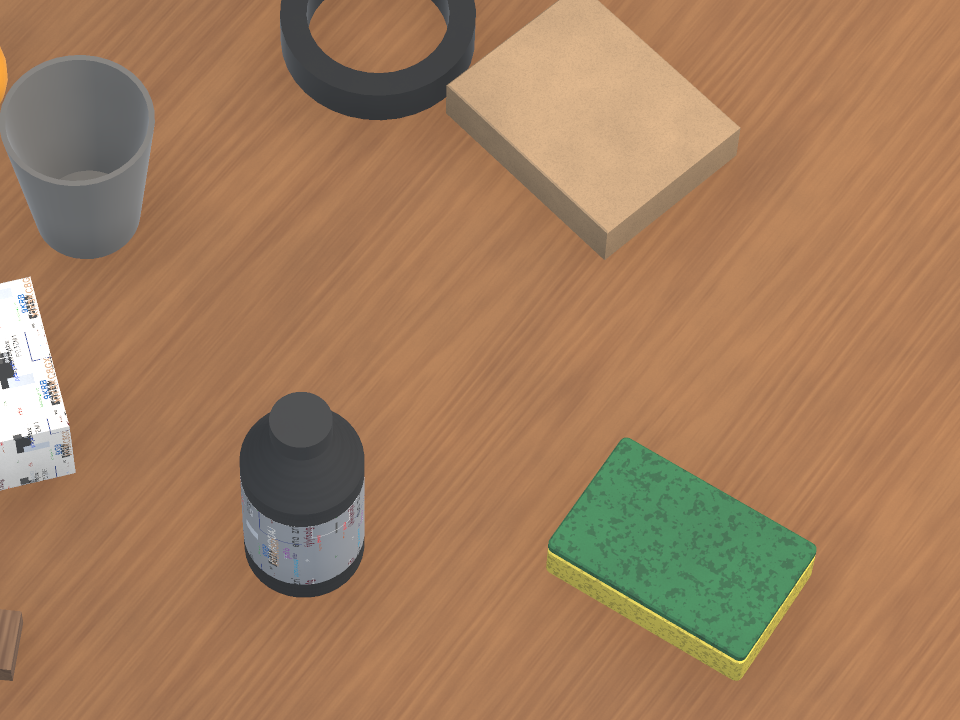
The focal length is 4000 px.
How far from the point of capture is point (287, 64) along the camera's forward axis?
2.13 m

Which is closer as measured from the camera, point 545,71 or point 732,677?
point 732,677

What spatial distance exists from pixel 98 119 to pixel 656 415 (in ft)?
1.07

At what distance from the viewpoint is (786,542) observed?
1975mm

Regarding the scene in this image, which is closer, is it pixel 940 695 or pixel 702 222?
pixel 940 695

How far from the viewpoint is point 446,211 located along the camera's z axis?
2.10 meters

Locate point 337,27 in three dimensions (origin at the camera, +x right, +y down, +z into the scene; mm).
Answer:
(-77, -179, 2153)

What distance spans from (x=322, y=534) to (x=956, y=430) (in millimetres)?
342

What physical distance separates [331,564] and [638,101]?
1.033ft

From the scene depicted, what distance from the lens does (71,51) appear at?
2.14 metres

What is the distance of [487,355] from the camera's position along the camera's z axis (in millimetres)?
2056

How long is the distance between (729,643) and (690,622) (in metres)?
0.02

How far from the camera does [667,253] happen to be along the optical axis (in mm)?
2089

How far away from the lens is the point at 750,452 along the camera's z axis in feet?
6.67

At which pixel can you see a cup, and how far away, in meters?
[80,143], 2.082 meters

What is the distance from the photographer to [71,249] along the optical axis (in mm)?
2069

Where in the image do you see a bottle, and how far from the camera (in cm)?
[303, 497], 190.3 cm

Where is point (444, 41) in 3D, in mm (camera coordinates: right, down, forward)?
(-19, -169, 2121)
